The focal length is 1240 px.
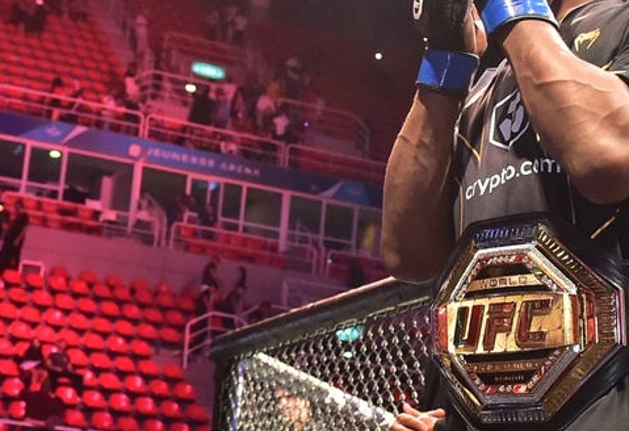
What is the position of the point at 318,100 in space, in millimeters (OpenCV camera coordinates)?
(72, -1967, 21211)

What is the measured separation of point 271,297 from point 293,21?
726cm

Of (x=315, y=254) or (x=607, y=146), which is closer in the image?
(x=607, y=146)

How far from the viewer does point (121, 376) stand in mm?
15381

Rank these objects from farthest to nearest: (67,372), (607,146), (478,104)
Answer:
(67,372) > (478,104) > (607,146)

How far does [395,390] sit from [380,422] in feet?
2.01

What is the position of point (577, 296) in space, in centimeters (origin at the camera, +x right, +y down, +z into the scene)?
(31, 10, 146)

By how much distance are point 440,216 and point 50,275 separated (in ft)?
49.9

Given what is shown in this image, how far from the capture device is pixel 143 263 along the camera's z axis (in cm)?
1783

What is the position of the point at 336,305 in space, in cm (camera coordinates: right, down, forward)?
(6, 22, 309)

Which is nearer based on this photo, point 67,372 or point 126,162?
point 67,372

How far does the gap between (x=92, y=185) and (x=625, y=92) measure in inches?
780

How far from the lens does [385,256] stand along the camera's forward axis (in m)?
1.93

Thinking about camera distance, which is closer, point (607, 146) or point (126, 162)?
point (607, 146)

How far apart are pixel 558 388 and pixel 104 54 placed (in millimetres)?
19910

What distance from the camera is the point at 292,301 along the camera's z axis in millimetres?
17491

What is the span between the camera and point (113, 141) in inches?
727

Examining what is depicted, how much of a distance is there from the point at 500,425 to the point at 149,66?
1915 cm

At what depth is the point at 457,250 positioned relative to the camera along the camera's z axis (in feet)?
5.40

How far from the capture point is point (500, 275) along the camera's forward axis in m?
1.54

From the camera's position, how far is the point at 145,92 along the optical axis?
19690 mm

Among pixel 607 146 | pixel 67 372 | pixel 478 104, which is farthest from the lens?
pixel 67 372

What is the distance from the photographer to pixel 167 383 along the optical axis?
15.7 meters
